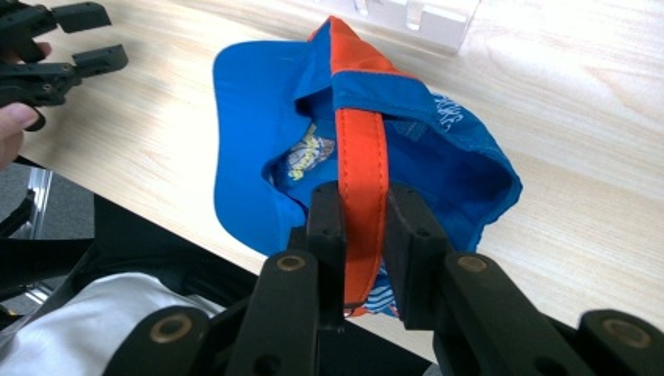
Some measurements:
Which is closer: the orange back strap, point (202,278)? the orange back strap
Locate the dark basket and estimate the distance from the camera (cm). I don't see any dark basket in this image.
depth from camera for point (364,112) approx. 13.0 centimeters
